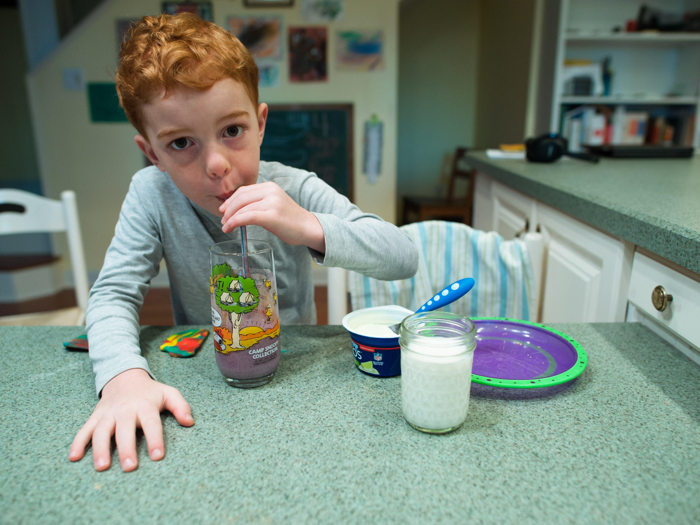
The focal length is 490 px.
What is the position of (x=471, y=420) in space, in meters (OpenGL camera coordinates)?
(0.13, -0.17, -0.52)

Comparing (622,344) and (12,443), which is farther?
(622,344)

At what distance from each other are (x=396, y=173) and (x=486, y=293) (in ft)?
9.37

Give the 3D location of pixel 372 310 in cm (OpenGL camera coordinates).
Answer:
(3, -7, -69)

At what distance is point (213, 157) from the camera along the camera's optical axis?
0.63m

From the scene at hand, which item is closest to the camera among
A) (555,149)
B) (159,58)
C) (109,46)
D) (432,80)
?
(159,58)

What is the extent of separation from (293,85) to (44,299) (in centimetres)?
207

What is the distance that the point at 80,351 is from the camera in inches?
27.6

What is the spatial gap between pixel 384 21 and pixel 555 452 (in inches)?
112

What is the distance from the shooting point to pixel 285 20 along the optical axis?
9.26 ft

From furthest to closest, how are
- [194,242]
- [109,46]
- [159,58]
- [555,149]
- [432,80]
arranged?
1. [432,80]
2. [109,46]
3. [555,149]
4. [194,242]
5. [159,58]

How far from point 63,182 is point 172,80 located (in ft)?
9.77

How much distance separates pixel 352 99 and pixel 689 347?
8.45 feet

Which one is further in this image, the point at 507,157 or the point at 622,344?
the point at 507,157

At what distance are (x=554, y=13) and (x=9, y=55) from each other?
427 centimetres

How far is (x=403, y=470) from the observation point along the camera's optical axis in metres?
0.44

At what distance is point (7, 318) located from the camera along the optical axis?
1561 millimetres

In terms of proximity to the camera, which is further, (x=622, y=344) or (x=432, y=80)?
(x=432, y=80)

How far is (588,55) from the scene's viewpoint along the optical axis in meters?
3.28

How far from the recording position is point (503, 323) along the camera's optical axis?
731 millimetres

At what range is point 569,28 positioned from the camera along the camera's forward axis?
10.6 ft

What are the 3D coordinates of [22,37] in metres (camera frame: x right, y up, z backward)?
(-2.66, 1.83, -4.00)

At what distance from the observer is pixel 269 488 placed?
1.38ft
